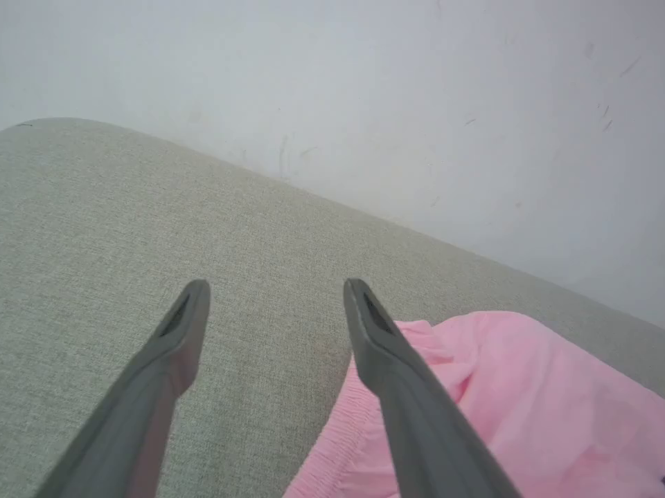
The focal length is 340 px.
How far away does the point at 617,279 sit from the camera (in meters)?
0.701

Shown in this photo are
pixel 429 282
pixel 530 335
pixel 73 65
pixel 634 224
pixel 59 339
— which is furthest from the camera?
pixel 634 224

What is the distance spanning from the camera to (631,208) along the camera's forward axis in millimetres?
600

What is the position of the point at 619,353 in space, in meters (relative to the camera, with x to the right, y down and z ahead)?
(0.311, 0.113, 0.405)

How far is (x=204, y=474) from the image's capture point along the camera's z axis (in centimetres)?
15.3

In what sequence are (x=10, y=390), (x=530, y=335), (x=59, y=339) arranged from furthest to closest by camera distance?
(x=530, y=335), (x=59, y=339), (x=10, y=390)

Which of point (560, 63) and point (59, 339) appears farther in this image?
point (560, 63)

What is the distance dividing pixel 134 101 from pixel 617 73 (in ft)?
2.207

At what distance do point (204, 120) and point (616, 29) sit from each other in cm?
55.4

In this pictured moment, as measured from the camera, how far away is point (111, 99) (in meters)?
0.488

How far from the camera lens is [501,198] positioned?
592mm

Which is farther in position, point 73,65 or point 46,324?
point 73,65

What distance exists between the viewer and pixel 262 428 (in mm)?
177

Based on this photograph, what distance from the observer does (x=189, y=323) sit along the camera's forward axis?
83mm

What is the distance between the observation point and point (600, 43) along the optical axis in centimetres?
44.8

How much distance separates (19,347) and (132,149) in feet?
0.823

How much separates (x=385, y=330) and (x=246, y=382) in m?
0.131

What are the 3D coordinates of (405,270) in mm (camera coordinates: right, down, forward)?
(69, 21, 344)

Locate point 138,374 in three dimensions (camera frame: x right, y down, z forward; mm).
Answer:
(-40, 26, 67)

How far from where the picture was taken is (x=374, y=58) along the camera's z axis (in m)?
0.459

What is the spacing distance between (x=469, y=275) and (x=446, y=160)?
8.98 inches

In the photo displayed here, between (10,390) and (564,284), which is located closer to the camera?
(10,390)

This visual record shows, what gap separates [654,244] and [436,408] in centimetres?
79.2
